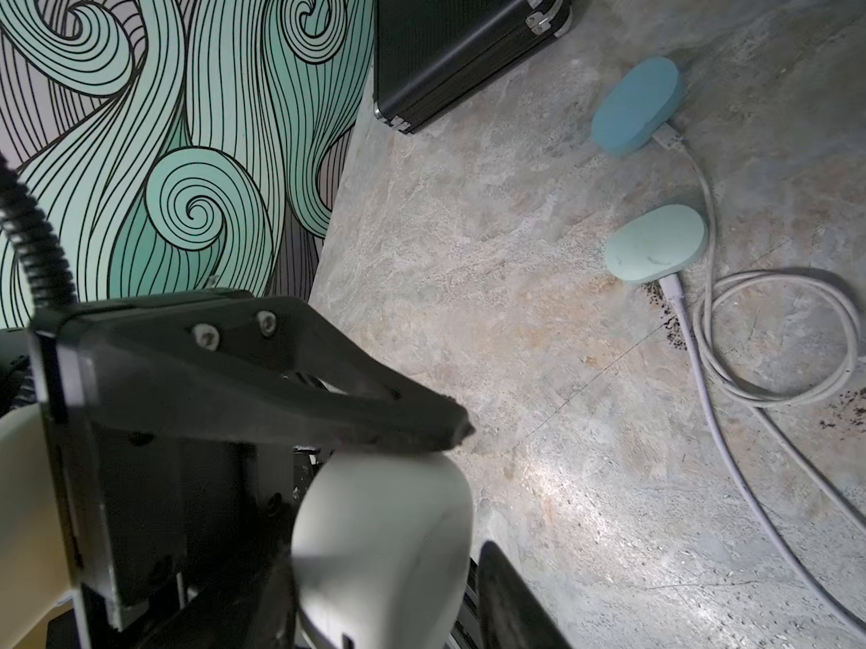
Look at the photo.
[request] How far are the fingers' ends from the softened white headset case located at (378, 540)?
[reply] 22 millimeters
